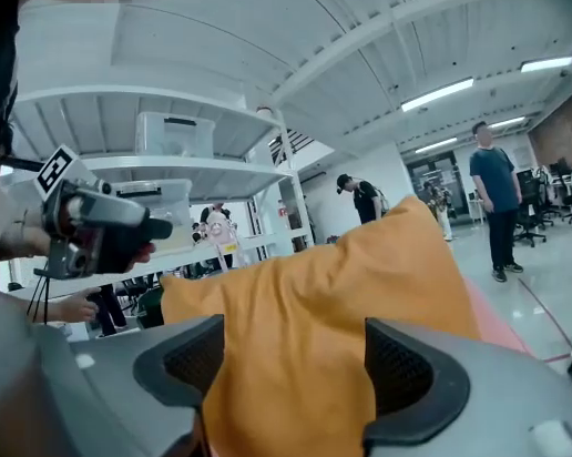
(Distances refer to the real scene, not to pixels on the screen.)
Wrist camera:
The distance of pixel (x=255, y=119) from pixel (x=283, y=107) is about 1.49 m.
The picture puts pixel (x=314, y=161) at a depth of 4.08 m.
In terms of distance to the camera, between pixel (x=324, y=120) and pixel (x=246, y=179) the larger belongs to pixel (x=324, y=120).
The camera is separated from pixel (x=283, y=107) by 2.15 m.
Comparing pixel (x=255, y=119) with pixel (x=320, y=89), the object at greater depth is pixel (x=320, y=89).
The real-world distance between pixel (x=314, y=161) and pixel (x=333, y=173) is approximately 0.93 m.
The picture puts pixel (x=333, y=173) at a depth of 4.72 m.
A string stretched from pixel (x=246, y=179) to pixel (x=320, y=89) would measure 2.02 m.
